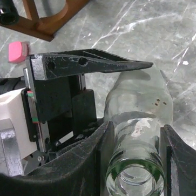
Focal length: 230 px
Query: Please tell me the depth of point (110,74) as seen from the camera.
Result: Estimated at 41.6 cm.
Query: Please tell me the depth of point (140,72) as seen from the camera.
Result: Estimated at 23.4 cm.
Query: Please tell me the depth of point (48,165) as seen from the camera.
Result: Estimated at 8.6 cm.
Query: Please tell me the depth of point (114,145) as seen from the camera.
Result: Estimated at 13.5 cm.
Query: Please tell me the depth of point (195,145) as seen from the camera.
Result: Estimated at 30.6 cm.
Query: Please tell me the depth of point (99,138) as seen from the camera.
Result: Estimated at 11.4 cm.
